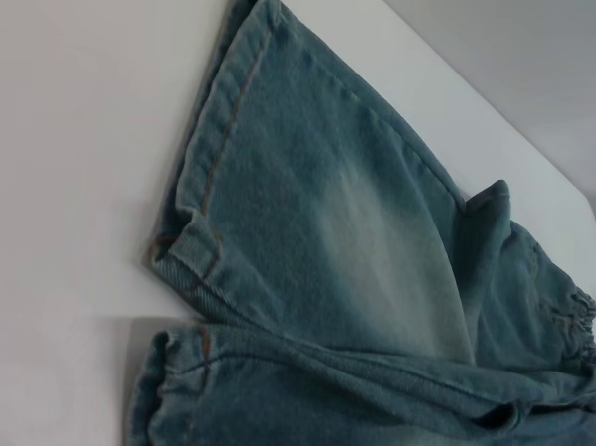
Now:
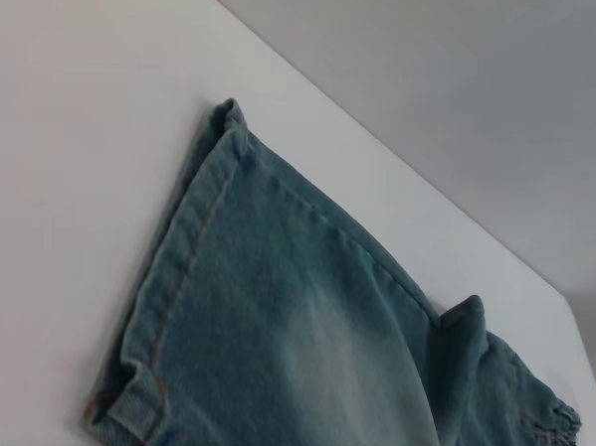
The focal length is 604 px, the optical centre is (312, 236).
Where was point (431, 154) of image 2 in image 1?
[460, 40]
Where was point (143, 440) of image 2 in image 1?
[202, 278]
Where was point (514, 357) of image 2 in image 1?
[536, 245]
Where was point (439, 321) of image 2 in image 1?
[464, 206]
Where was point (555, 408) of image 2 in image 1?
[573, 295]
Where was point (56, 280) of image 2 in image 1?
[110, 132]
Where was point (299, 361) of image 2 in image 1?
[335, 229]
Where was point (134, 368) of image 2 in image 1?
[190, 213]
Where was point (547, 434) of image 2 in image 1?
[564, 319]
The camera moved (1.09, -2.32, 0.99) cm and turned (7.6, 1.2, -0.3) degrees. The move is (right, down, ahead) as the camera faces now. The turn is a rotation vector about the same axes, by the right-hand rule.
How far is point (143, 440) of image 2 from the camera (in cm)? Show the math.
Same point in image 1: (202, 278)
Lens distortion: small
Corrected for the turn = (202, 278) rotated by (-7.6, -1.2, 0.3) degrees = (186, 359)
Shift in y = 359 - 440 = -81 px
Pixels from centre = 359 - 236 = 123 px
Depth = (focal length * move down - pixels from centre * move ahead) / shift = (604 * (-2.32) - 123 * 0.99) / (-81) = (-1401.28 - 121.77) / (-81) = -1523.05 / (-81) = 18.8 cm
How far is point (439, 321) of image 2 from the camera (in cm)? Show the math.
Same point in image 1: (464, 206)
Lens distortion: small
Corrected for the turn = (464, 206) rotated by (-7.6, -1.2, 0.3) degrees = (451, 287)
Shift in y = 287 - 321 = -34 px
Pixels from centre = 287 - 236 = 51 px
Depth = (focal length * move down - pixels from centre * move ahead) / shift = (604 * (-2.32) - 51 * 0.99) / (-34) = (-1401.28 - 50.49) / (-34) = -1451.77 / (-34) = 42.7 cm
